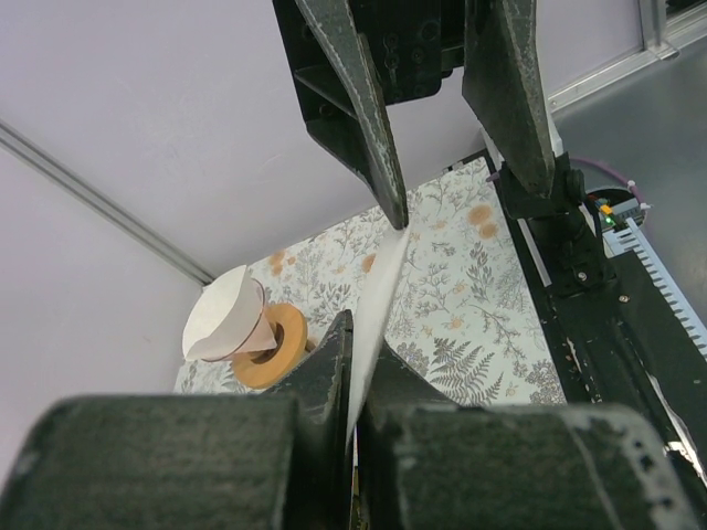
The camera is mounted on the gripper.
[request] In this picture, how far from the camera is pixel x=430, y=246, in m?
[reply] 0.715
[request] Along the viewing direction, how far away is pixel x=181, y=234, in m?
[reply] 0.979
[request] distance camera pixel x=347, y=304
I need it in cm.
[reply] 74.2
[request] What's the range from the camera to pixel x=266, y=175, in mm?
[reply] 872
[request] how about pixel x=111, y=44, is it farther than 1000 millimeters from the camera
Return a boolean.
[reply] false
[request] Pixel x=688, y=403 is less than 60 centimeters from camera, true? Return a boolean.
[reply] true
